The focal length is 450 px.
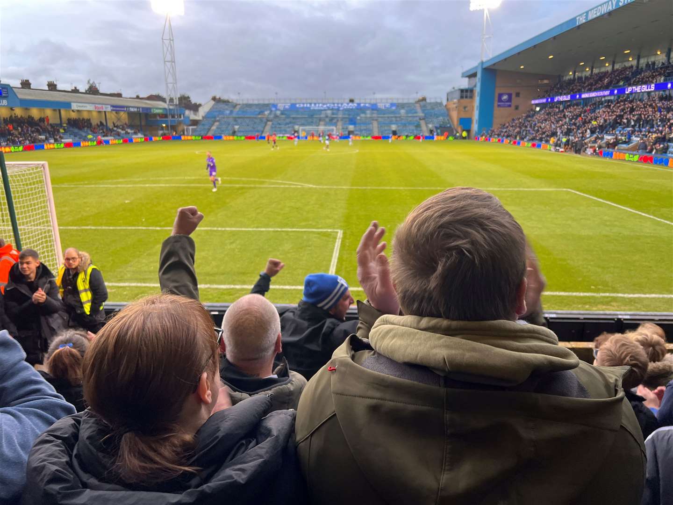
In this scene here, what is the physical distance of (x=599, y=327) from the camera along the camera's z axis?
16.1 feet

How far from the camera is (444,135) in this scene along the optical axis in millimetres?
69812

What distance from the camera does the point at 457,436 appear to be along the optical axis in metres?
1.18

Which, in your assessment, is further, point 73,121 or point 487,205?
point 73,121

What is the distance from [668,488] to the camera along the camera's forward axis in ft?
5.49

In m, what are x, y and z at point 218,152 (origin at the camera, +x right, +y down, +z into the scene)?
(-10.48, -8.94, 40.09)

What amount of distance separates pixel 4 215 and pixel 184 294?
1314cm

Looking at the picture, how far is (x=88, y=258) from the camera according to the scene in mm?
6129

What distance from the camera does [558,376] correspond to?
125cm

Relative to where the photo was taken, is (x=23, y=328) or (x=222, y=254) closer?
(x=23, y=328)

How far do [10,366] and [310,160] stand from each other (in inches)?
1146

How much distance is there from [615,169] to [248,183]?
20.2 meters

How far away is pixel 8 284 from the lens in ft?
17.2

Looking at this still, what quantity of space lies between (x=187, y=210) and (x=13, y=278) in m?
3.22

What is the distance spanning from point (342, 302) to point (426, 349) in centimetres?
249

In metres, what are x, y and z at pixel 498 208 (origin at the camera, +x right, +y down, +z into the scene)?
(0.50, -0.13, 1.38)

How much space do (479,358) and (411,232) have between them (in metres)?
0.43

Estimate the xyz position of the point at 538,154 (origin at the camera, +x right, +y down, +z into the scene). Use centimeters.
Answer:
(1577, -766, 3516)

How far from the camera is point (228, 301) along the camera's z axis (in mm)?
7965

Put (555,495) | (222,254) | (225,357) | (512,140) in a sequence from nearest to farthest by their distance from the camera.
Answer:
(555,495)
(225,357)
(222,254)
(512,140)

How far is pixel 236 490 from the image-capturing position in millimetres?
1239

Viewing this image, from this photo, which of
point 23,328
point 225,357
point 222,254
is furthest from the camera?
point 222,254

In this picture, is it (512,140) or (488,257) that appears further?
(512,140)
